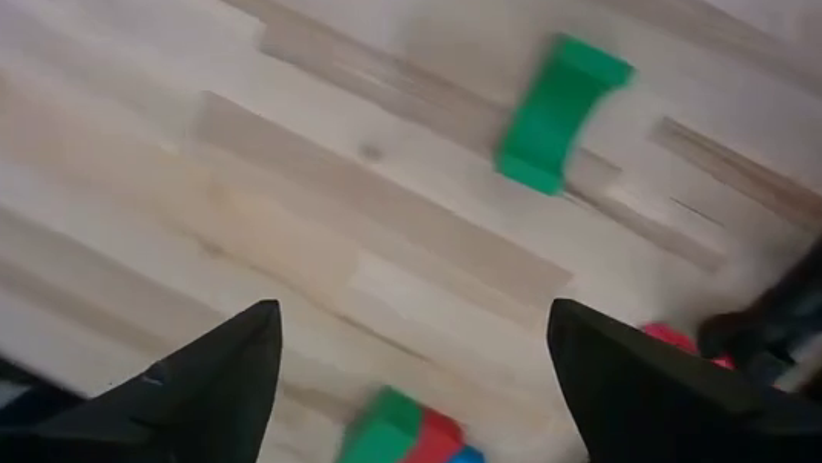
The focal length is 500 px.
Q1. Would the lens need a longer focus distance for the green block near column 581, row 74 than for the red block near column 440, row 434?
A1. No

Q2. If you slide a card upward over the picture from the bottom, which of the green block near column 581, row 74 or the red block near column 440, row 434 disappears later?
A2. The green block

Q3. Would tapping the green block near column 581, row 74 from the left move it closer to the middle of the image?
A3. No

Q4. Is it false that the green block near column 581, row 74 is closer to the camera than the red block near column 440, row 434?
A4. No

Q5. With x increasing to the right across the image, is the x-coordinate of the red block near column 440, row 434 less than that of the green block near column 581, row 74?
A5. Yes

